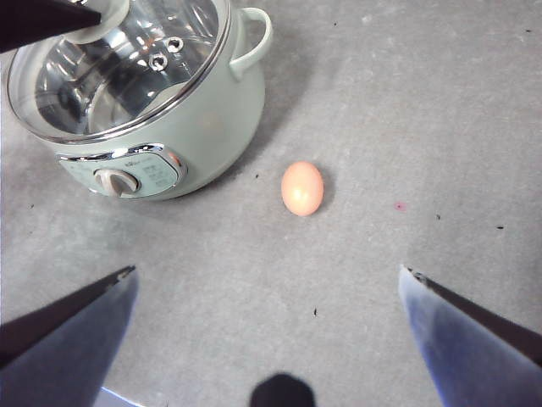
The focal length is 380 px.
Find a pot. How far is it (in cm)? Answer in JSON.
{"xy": [216, 109], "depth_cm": 35.4}
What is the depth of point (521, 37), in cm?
42.4
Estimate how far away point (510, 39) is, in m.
0.43
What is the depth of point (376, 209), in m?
0.38
